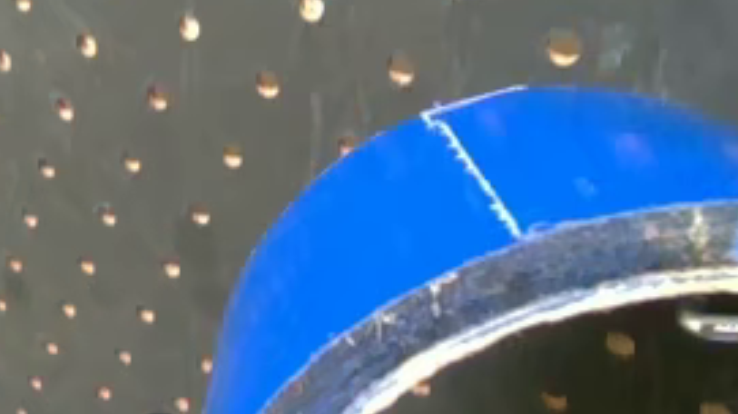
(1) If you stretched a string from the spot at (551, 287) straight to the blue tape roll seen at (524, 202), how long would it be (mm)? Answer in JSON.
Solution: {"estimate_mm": 7}
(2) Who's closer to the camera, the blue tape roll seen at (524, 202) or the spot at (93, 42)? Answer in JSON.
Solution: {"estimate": "blue tape roll seen at (524, 202)"}
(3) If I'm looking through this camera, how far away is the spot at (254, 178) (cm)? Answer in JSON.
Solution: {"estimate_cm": 17.8}
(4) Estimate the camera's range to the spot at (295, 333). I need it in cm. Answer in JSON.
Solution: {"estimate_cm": 7.8}
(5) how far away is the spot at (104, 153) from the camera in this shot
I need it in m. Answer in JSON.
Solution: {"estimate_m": 0.192}
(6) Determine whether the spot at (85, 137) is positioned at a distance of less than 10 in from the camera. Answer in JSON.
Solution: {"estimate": true}
